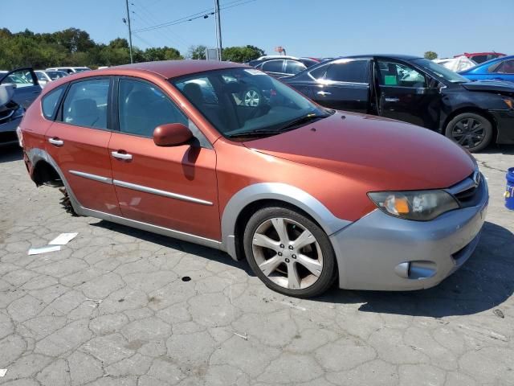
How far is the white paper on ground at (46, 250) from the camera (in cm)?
396.3
